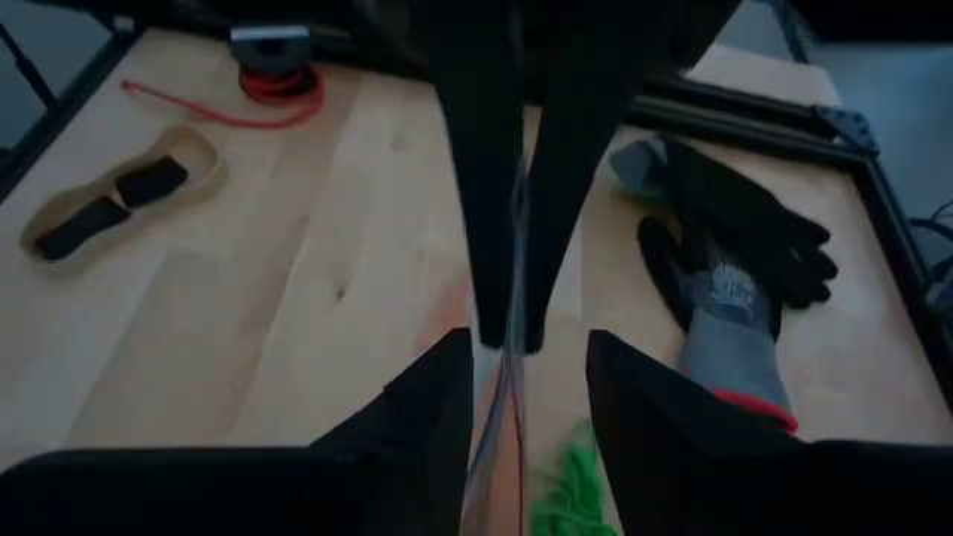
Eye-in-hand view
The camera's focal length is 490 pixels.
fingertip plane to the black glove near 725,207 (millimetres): 295
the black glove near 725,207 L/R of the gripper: right
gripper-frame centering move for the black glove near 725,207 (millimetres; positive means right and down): (190, 36)
